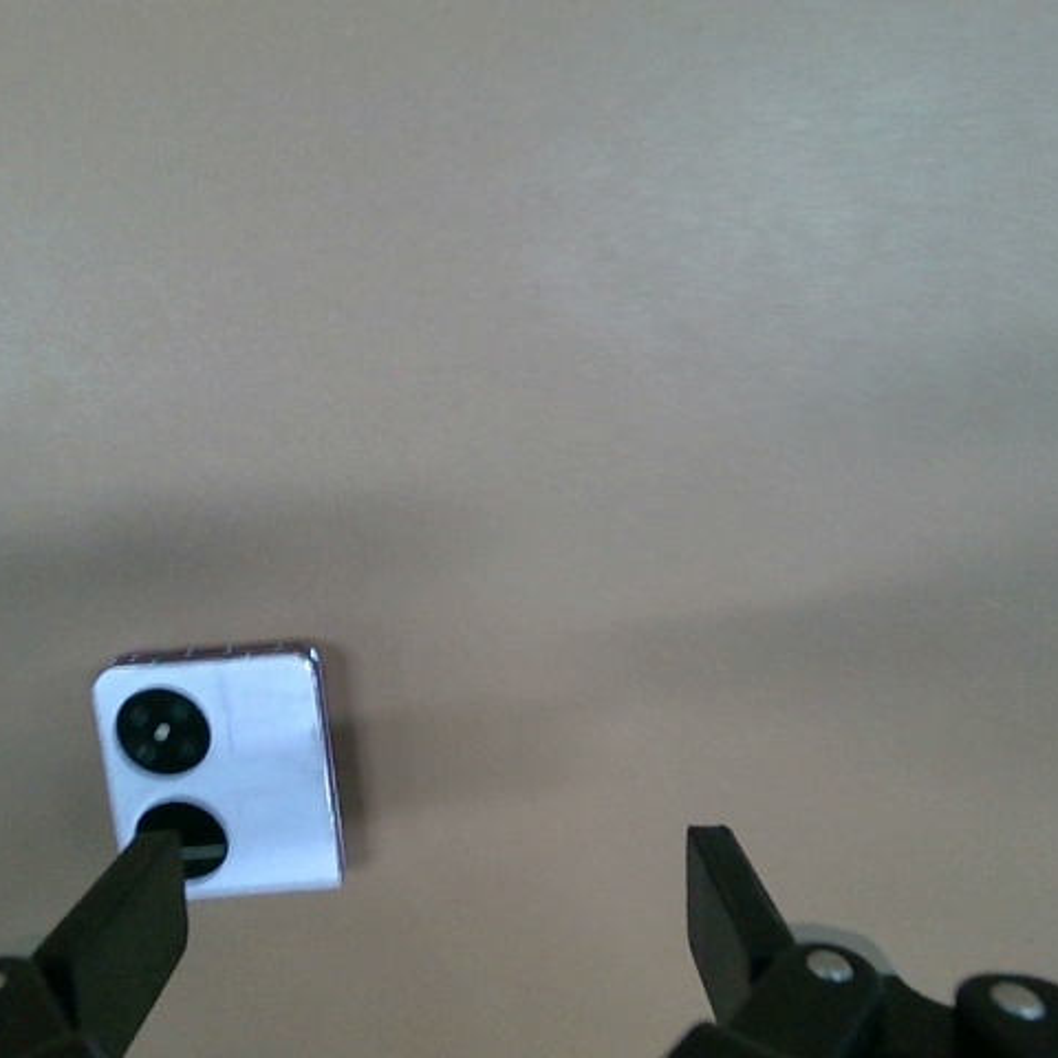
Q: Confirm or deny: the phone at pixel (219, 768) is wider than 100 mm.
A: No
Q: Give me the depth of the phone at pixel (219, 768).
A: 0.275 m, roughly.
